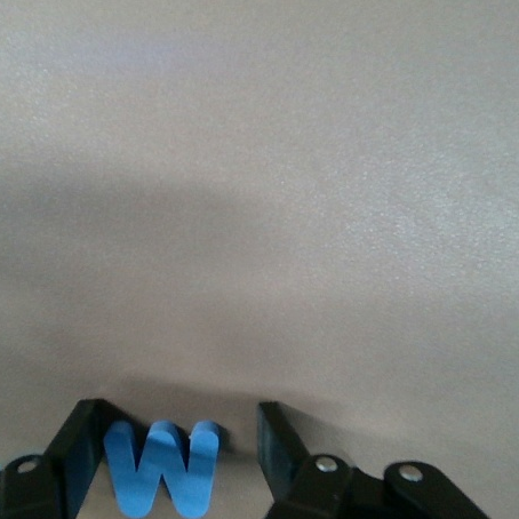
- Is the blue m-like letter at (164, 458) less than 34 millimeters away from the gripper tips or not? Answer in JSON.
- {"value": true}
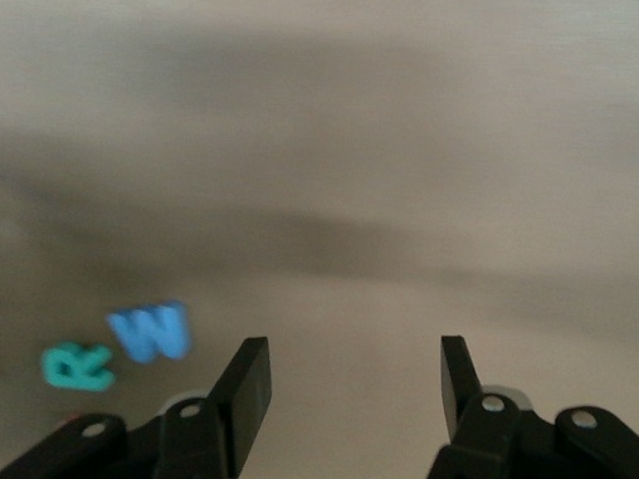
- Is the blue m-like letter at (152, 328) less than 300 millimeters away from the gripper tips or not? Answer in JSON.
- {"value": true}
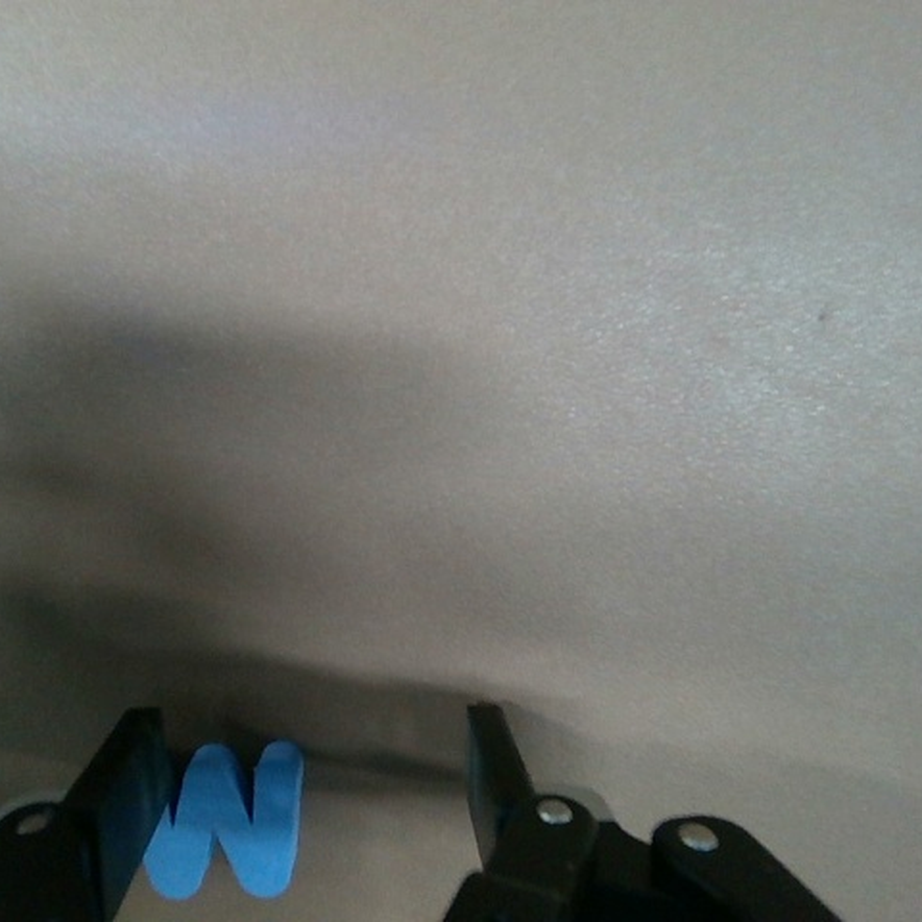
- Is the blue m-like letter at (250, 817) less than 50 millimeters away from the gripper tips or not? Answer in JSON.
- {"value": true}
